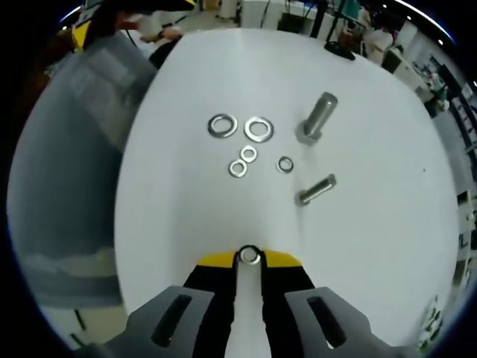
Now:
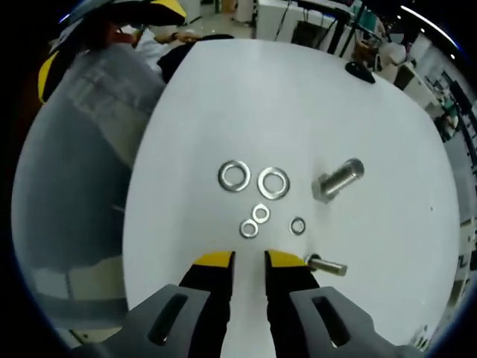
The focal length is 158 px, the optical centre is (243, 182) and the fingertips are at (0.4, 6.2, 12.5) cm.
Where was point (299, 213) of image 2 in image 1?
[286, 153]
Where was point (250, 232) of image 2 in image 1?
[239, 171]
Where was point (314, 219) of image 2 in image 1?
[300, 159]
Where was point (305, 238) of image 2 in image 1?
[293, 175]
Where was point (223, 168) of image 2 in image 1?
[212, 120]
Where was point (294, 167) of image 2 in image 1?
[278, 118]
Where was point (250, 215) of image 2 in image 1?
[239, 155]
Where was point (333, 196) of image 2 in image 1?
[316, 138]
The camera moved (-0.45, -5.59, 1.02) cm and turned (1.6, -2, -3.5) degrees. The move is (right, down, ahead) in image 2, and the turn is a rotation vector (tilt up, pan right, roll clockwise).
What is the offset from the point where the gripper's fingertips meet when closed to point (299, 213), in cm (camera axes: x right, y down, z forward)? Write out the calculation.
Match in image 1: (286, 153)
Lens distortion: small
Corrected for the turn = (286, 153) rotated by (-1.6, 2, 3.5) degrees = (293, 160)
Disparity in y = 160 - 213 = -53 px
Pixels from centre = 160 - 182 = -22 px
Depth = (focal length × move down - pixels from centre × move ahead) / disparity = (158 × (-5.59) - (-22) × 1.02) / (-53) = (-883.22 - (-22.44)) / (-53) = -860.78 / (-53) = 16.2 cm
Right of the camera ≈ 6.1 cm
Down from the camera ≈ 3.4 cm
From the fingertips = (right, down, depth) - fingertips = (6.1, 3.4, 16.2) - (0.4, 6.2, 12.5) = (5.7, -2.8, 3.7) cm
Between the fingers? no
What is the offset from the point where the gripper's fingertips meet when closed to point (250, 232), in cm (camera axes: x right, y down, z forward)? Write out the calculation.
Match in image 1: (239, 171)
Lens distortion: small
Corrected for the turn = (239, 171) rotated by (-1.6, 2, 3.5) degrees = (245, 175)
Disparity in y = 175 - 232 = -57 px
Pixels from centre = 175 - 182 = -7 px
Depth = (focal length × move down - pixels from centre × move ahead) / disparity = (158 × (-5.59) - (-7) × 1.02) / (-57) = (-883.22 - (-7.14)) / (-57) = -876.08 / (-57) = 15.4 cm
Right of the camera ≈ 0.7 cm
Down from the camera ≈ 5.1 cm
From the fingertips = (right, down, depth) - fingertips = (0.7, 5.1, 15.4) - (0.4, 6.2, 12.5) = (0.3, -1.1, 2.9) cm
Between the fingers? no
